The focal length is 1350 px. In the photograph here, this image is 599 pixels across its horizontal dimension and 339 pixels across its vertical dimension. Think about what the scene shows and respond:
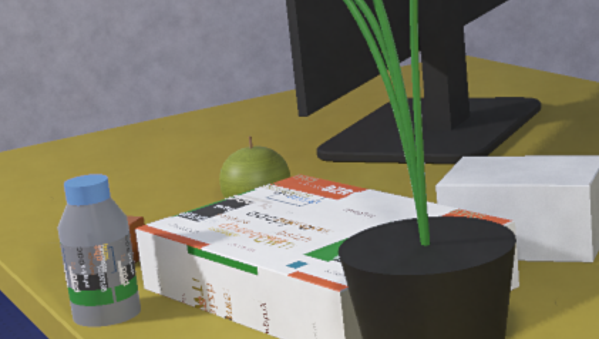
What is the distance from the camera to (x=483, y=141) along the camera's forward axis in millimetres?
1251

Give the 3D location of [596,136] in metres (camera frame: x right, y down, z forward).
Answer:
(0.278, -0.031, 1.265)

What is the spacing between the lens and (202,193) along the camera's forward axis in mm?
1224

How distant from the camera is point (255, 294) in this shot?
0.877 m

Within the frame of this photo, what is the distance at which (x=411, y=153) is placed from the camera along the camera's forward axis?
2.396 ft

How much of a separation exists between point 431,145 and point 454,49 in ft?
0.359

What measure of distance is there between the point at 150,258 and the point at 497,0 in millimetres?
668

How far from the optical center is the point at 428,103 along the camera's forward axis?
1.306 metres

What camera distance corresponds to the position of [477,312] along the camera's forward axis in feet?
2.349

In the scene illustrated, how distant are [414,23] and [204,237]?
30.3 cm

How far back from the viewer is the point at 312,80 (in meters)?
1.091

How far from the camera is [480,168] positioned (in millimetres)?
996

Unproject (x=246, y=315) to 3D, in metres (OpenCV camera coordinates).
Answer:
(-0.035, 0.097, 0.892)
